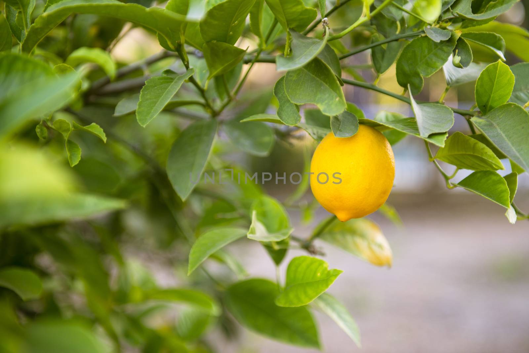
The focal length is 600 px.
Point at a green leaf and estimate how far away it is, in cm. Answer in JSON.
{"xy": [270, 314], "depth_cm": 54.6}
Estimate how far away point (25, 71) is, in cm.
31.7
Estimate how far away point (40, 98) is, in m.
0.289
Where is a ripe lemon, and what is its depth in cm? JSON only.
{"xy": [353, 173], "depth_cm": 41.2}
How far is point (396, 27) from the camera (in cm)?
45.6
